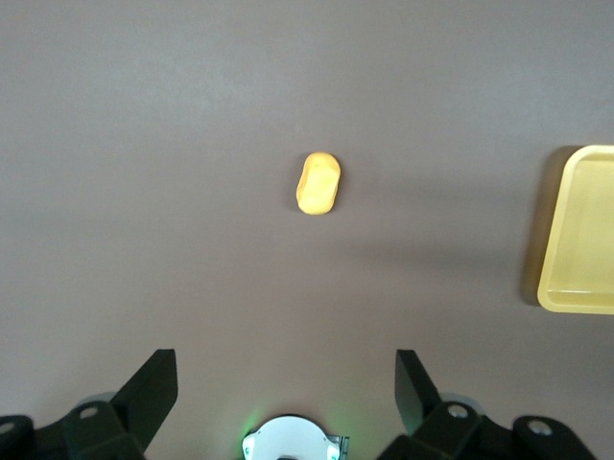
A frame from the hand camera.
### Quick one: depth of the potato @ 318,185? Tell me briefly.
The estimated depth of the potato @ 318,185 from the camera is 21.5 inches.

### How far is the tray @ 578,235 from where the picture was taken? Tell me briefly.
The tray @ 578,235 is at a depth of 22.8 inches.

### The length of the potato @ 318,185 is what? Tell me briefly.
In real life, the potato @ 318,185 is about 3.7 inches long.

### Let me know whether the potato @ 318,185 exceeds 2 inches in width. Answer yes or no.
yes

